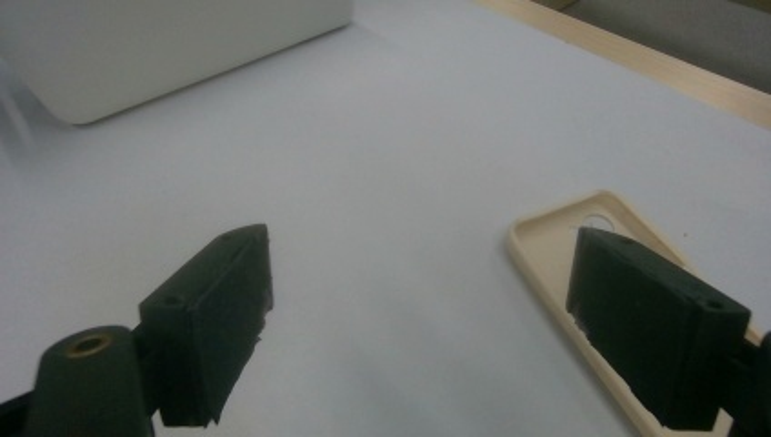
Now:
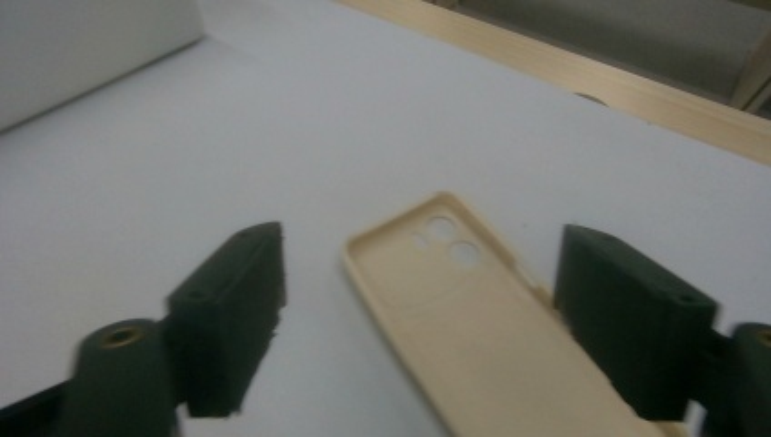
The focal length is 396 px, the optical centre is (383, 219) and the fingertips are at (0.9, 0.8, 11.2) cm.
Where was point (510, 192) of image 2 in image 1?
[666, 199]
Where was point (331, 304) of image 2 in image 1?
[496, 282]
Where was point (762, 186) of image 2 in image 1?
out of view
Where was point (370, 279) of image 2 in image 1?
[533, 263]
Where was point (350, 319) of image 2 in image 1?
[515, 298]
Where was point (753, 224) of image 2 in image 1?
out of view
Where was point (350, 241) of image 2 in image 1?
[517, 225]
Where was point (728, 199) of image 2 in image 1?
out of view
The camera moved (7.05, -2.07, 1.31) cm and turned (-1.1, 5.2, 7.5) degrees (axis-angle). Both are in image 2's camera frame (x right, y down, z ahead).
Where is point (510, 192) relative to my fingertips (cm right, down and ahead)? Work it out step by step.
Match in image 1: (666, 199)
Lens distortion: small
With the camera's turn undone = (666, 199) rotated by (1.1, -5.2, -7.5) degrees = (610, 160)
Parallax in x = 610 − 510 = 100 px
Pixels from centre = 610 − 383 = 227 px
Depth = (focal length × move right − pixels from centre × move ahead) / parallax = (396 × 7.05 − 227 × 1.31) / 100 = (2791.8 − 297.37) / 100 = 2494.43 / 100 = 24.9 cm
Right of the camera = (x − centre x) × depth / focal length = (510 − 383) × 24.9 / 396 = 8.0 cm
Down from the camera = (y − centre y) × depth / focal length = (192 − 219) × 24.9 / 396 = -1.7 cm
Offset = (right, down, depth) − fingertips = (8.0, -1.7, 24.9) − (0.9, 0.8, 11.2) = (7.1, -2.5, 13.7) cm
If I closed now, would that point be between the fingertips? no
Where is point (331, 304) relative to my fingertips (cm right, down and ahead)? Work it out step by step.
Match in image 1: (496, 282)
Lens distortion: small
With the camera's turn undone = (496, 282) rotated by (1.1, -5.2, -7.5) degrees = (464, 260)
Parallax in x = 464 − 331 = 133 px
Pixels from centre = 464 − 383 = 81 px
Depth = (focal length × move right − pixels from centre × move ahead) / parallax = (396 × 7.05 − 81 × 1.31) / 133 = (2791.8 − 106.11) / 133 = 2685.69 / 133 = 20.2 cm
Right of the camera = (x − centre x) × depth / focal length = (331 − 383) × 20.2 / 396 = -2.7 cm
Down from the camera = (y − centre y) × depth / focal length = (304 − 219) × 20.2 / 396 = 4.3 cm
Offset = (right, down, depth) − fingertips = (-2.7, 4.3, 20.2) − (0.9, 0.8, 11.2) = (-3.6, 3.5, 9.0) cm
If I closed now, would that point be between the fingertips? no
